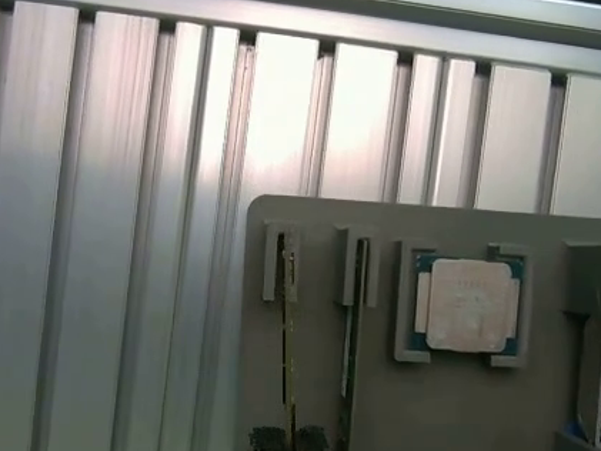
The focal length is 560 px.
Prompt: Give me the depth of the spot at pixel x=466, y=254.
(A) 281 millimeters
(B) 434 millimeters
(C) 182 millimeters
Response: A

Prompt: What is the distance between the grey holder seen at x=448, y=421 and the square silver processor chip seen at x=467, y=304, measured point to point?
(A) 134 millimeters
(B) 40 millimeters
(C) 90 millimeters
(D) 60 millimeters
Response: D

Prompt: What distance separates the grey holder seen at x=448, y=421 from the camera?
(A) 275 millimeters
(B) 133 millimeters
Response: A

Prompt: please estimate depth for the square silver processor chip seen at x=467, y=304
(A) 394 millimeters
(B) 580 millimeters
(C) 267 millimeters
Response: C

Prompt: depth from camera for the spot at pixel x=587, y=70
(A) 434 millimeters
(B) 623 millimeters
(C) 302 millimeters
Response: C

